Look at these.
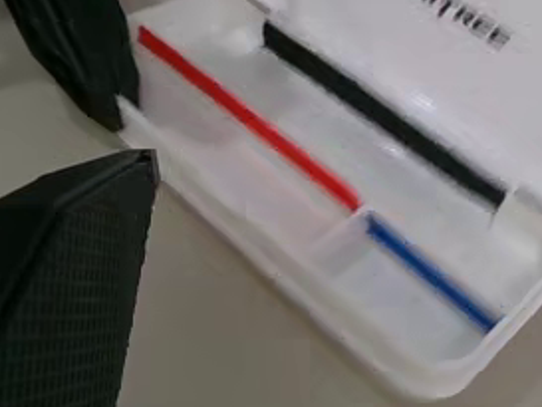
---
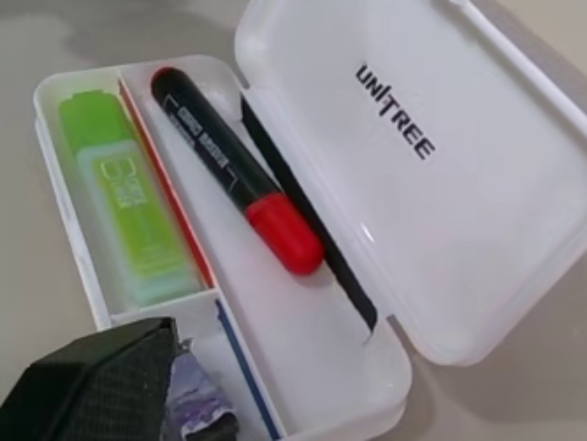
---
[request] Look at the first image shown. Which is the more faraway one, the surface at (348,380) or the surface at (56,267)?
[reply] the surface at (348,380)
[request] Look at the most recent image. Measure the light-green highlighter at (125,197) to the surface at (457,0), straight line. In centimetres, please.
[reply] approx. 14.1 cm
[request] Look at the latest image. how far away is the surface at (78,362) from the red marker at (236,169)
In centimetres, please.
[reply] approx. 21.1 cm
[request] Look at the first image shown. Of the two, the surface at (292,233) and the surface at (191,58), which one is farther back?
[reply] the surface at (191,58)
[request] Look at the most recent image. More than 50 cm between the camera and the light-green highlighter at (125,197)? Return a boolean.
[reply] false
